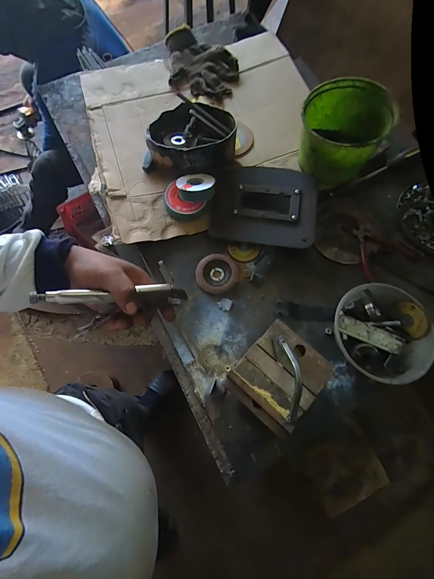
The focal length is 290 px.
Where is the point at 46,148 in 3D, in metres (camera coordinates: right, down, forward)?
(-0.647, -0.535, 1.092)

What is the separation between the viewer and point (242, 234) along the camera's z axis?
588 mm

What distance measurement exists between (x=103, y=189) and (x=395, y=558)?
164.8cm

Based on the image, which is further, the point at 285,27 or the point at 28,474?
the point at 285,27

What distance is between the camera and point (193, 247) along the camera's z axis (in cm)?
59.9

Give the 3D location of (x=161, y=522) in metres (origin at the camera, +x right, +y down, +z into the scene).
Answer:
(-0.235, 0.990, 1.221)

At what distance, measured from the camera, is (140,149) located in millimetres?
677

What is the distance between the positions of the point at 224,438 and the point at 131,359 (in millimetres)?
910

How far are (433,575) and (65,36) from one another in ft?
7.43

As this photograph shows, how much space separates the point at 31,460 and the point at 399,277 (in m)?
0.66

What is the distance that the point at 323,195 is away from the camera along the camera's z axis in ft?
2.15

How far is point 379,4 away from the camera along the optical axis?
128.8 centimetres

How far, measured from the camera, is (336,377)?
53.1 centimetres

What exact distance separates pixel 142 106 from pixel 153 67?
6.47 inches

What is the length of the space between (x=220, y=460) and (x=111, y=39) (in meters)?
1.25

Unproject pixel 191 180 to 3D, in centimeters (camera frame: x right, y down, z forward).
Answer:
(-5.2, -21.8, 57.5)

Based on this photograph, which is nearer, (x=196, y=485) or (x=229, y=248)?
(x=229, y=248)

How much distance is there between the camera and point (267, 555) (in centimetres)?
109.1

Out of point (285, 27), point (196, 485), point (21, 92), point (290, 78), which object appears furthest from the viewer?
point (21, 92)

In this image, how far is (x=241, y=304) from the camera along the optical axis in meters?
0.57

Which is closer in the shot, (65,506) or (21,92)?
(65,506)

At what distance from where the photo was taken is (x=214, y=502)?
123.7 centimetres

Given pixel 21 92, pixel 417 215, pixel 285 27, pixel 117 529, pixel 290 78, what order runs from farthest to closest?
1. pixel 21 92
2. pixel 285 27
3. pixel 290 78
4. pixel 417 215
5. pixel 117 529
